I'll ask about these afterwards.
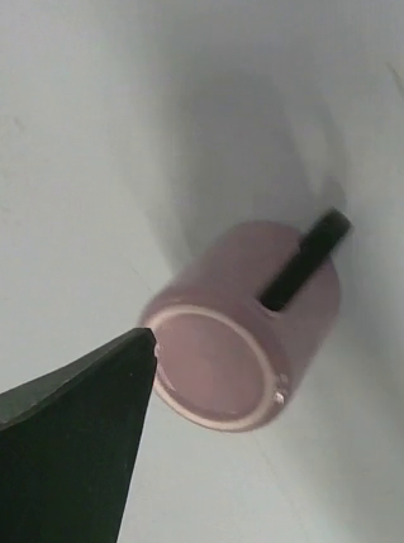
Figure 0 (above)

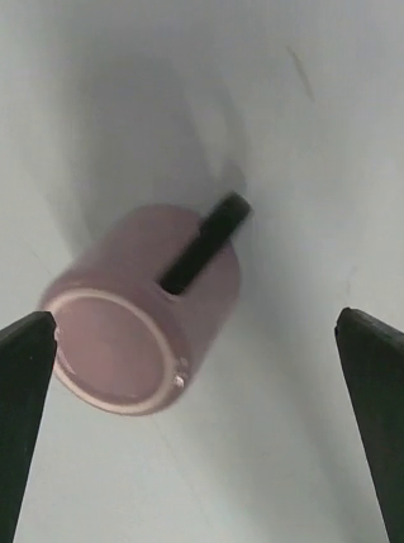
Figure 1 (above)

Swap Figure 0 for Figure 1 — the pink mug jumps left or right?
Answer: Left.
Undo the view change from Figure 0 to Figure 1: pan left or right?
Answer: Left.
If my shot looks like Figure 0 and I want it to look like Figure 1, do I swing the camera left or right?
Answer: Right.
